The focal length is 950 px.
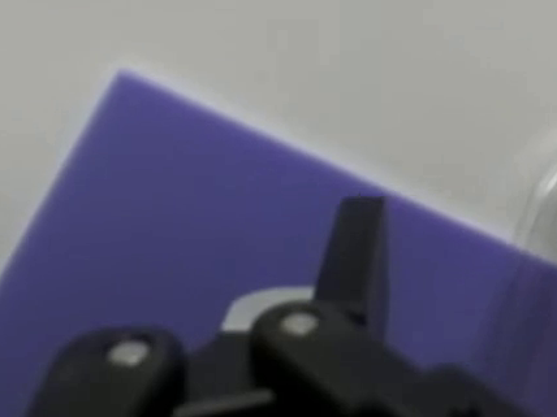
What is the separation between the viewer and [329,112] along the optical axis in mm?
166

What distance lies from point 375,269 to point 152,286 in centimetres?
4.7

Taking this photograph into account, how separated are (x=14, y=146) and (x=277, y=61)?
42 millimetres

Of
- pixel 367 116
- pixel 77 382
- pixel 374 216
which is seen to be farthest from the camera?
pixel 367 116

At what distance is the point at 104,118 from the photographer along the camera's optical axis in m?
0.16

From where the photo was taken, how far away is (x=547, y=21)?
0.17 meters

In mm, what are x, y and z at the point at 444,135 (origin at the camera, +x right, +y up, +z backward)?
(30, 13, -172)

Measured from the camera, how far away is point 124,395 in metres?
0.11

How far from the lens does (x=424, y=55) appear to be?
16.7 centimetres

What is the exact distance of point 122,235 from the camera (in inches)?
6.48

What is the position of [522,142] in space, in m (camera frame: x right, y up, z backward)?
(0.046, 0.012, -0.177)

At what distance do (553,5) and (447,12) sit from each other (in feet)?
0.07

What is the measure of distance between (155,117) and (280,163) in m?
0.02

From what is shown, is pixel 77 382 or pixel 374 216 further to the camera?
pixel 374 216

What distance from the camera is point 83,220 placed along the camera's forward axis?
0.533 feet

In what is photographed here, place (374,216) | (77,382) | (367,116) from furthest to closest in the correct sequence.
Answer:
(367,116)
(374,216)
(77,382)

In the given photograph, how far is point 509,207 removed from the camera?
180mm

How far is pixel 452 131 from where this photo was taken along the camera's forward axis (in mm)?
172

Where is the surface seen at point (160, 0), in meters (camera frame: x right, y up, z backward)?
(-0.018, 0.033, -0.154)

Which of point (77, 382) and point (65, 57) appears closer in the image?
point (77, 382)

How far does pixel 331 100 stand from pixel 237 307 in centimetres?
3.8

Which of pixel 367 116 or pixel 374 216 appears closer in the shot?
pixel 374 216
